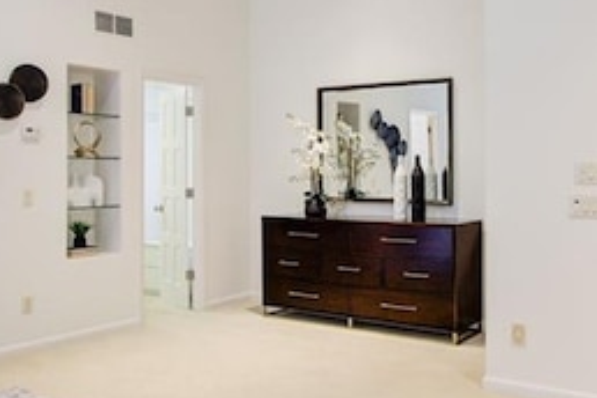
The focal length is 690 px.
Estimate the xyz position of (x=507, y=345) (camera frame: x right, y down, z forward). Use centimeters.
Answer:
(119, 83, 388)

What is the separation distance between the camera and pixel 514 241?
3.82 metres

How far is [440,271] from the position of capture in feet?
16.4

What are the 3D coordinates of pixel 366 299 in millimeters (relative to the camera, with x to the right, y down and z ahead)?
(545, 774, 5393)

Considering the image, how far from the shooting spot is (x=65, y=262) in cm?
529

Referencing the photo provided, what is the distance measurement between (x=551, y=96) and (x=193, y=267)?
12.3 feet

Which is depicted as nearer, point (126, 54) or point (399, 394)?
point (399, 394)

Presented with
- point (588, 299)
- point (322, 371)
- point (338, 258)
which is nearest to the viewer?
point (588, 299)

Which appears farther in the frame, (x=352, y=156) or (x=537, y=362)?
(x=352, y=156)

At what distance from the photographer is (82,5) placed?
5289mm

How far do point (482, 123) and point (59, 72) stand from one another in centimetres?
323

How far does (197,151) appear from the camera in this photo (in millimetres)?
6263

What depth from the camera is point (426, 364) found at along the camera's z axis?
4.51m

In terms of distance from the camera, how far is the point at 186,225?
6428mm

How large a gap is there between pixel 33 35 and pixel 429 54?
301 cm

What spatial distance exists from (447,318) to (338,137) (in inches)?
75.6

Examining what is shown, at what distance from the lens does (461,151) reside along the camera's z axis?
18.0ft

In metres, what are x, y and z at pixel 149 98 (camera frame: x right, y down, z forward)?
(-1.55, -1.07, 7.35)

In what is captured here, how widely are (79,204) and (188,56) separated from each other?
62.7 inches

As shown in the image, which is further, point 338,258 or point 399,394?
point 338,258

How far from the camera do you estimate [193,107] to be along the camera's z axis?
6.26 metres

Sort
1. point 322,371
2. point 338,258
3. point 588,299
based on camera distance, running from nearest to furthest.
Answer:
point 588,299 < point 322,371 < point 338,258

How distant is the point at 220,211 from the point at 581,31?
3829 mm
